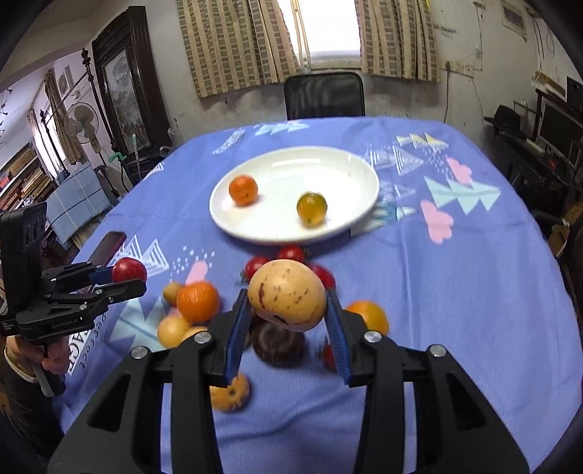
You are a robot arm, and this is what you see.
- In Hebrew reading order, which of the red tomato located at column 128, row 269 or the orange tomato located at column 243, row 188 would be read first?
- The orange tomato.
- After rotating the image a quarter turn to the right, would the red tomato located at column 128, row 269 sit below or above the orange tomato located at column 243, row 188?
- Above.
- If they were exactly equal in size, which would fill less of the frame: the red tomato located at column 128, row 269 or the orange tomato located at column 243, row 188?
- The orange tomato.
